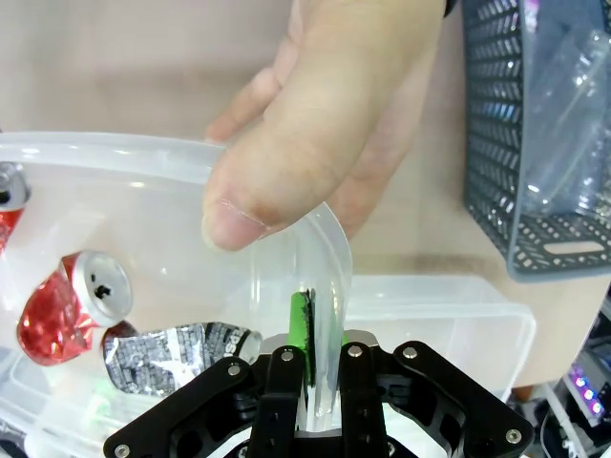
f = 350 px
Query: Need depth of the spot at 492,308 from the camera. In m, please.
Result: 0.276
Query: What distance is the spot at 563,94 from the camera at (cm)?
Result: 27.8
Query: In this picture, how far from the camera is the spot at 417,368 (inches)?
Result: 3.8
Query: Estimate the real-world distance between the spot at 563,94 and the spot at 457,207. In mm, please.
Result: 181
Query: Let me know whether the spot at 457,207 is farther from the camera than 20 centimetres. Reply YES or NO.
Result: YES
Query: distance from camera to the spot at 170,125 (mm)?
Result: 315
